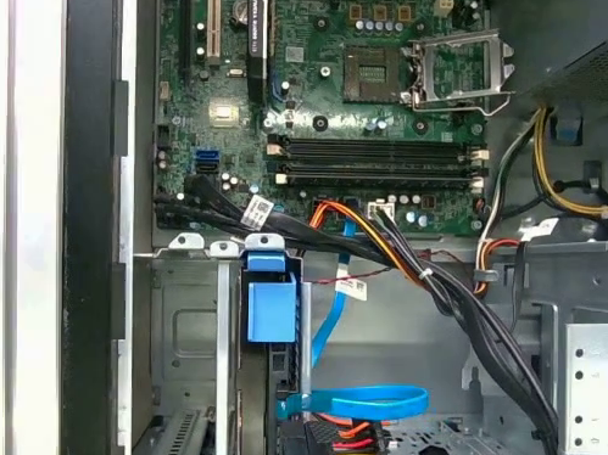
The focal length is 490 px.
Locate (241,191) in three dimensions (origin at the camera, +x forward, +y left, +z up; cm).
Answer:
(35.3, 4.5, 2.6)

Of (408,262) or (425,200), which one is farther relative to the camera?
(425,200)

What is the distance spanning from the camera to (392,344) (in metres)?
0.375

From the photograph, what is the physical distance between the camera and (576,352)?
21.8 centimetres

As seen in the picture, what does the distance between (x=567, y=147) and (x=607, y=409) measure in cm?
23.6

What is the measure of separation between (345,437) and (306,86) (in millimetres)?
249

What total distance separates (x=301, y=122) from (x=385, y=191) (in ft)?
0.263

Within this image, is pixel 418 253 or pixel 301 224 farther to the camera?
pixel 418 253

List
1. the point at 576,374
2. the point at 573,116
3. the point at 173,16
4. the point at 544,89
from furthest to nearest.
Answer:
the point at 573,116, the point at 173,16, the point at 544,89, the point at 576,374

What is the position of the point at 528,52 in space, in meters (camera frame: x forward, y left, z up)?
(0.335, -0.148, 0.115)

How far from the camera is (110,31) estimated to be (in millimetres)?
195

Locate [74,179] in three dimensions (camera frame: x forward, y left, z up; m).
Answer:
(0.190, 0.092, 0.019)

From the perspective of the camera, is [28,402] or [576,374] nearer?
[576,374]

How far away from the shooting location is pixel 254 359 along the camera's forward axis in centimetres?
21.2

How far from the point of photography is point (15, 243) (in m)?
0.353

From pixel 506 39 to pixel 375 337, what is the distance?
23.8 centimetres

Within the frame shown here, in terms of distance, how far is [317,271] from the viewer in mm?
323

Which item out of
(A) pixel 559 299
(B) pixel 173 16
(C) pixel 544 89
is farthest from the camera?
(B) pixel 173 16

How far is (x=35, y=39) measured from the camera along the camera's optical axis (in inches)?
14.43

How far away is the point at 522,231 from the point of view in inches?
14.97

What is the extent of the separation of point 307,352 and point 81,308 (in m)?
0.101

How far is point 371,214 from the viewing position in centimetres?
33.7
